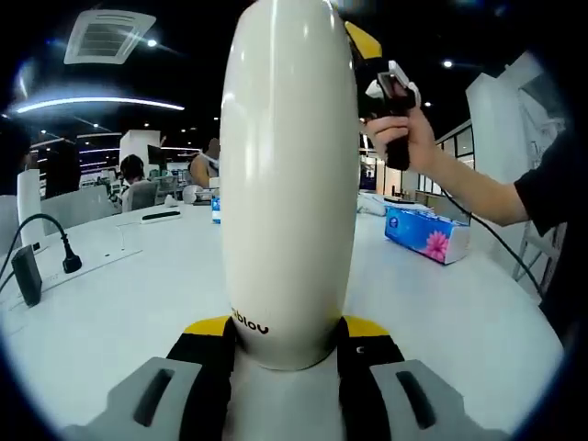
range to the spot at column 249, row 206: 7.0 centimetres
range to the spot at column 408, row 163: 21.2 centimetres
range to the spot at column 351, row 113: 6.9 centimetres
